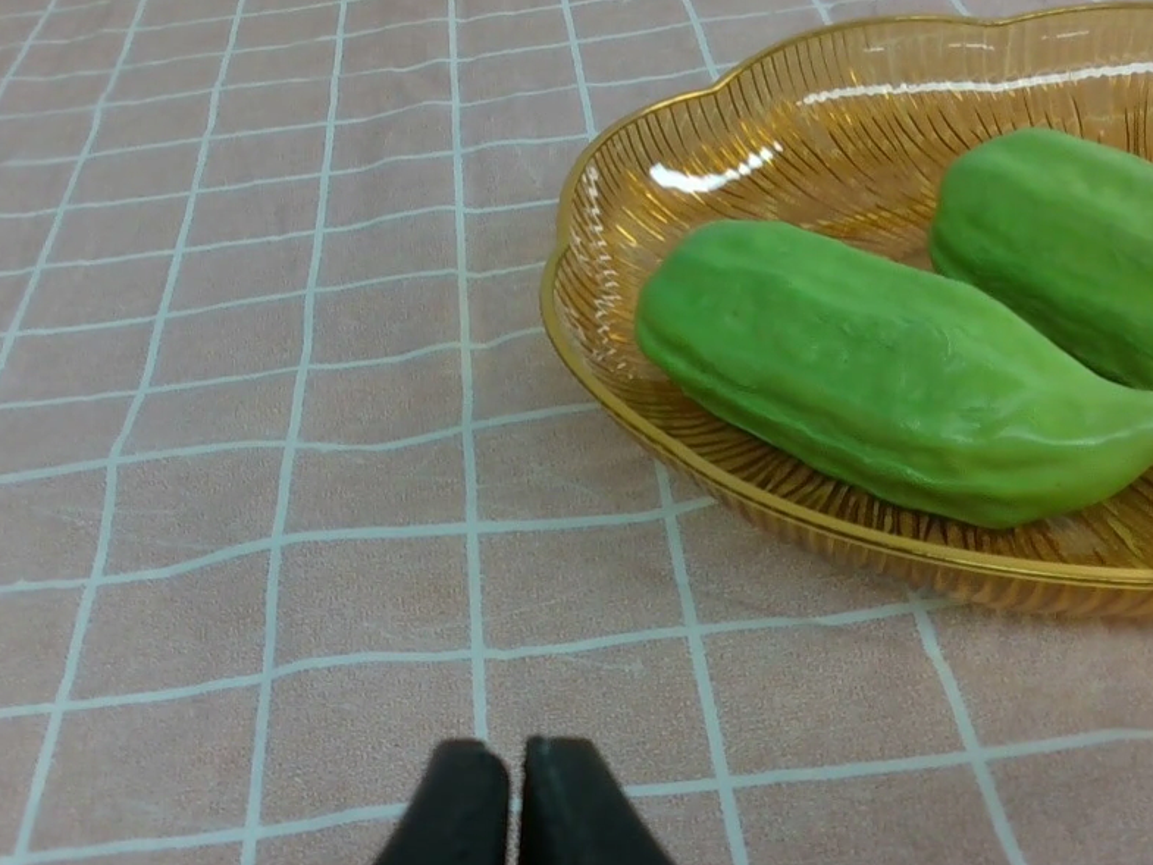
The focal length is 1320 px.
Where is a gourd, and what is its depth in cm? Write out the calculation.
Location: (832, 347)
Opposite edges: (655, 271), (1128, 483)
Size in the image = sqrt((1128 - 655)^2 + (483 - 271)^2) = 518 px
Physical size: about 11.2 cm
Distance = focal length * physical size / size in the image = 1320 * 11.2 / 518 = 28.5 cm
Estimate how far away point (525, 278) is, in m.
0.387
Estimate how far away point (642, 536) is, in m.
0.302
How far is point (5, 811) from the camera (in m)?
0.267
